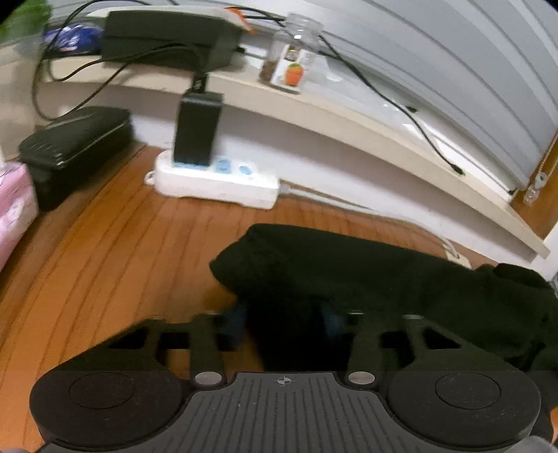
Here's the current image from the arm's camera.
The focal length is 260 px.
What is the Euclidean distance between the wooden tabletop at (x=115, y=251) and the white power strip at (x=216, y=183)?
From the wooden tabletop at (x=115, y=251) to the white power strip at (x=216, y=183) it is 4.5 inches.

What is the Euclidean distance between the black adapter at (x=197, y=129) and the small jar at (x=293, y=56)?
From the black adapter at (x=197, y=129) to the small jar at (x=293, y=56) it is 4.7 inches.

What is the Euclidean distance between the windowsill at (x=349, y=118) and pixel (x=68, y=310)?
From the windowsill at (x=349, y=118) to pixel (x=68, y=310) it is 11.6 inches.

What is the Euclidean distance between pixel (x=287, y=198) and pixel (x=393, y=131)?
From pixel (x=287, y=198) to pixel (x=393, y=131) it is 6.6 inches.

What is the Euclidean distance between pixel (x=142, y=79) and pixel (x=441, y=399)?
From pixel (x=142, y=79) to pixel (x=441, y=399) it is 12.3 inches.

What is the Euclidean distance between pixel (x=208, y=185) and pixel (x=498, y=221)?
From pixel (x=208, y=185) to pixel (x=498, y=221) it is 17.6 inches.

